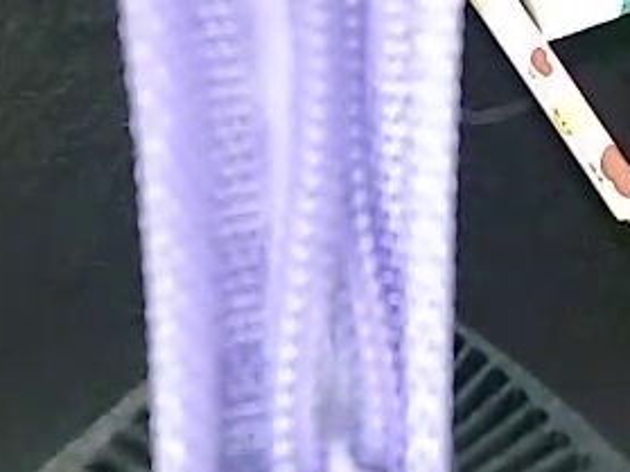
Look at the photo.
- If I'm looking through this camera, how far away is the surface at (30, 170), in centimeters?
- 26.9 cm.
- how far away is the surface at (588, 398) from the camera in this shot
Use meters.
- 0.275 m.
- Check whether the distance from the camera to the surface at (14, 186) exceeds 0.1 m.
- Yes.
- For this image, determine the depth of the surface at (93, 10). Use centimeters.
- 26.7 cm.
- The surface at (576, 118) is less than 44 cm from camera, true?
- Yes.
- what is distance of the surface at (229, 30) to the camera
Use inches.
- 3.4 in.
